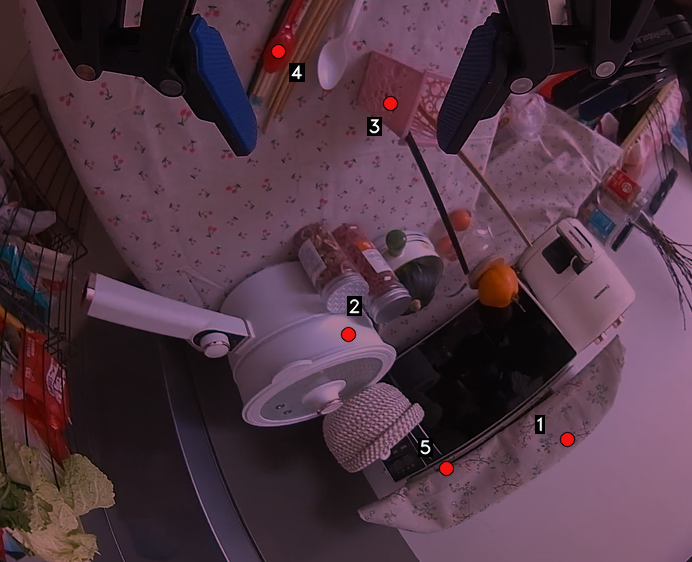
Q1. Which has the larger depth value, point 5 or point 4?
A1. point 5

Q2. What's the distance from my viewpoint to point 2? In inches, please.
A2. 15

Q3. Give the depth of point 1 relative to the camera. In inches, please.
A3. 17

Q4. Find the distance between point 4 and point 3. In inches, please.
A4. 5

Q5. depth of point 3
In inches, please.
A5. 11

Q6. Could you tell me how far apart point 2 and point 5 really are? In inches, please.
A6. 15

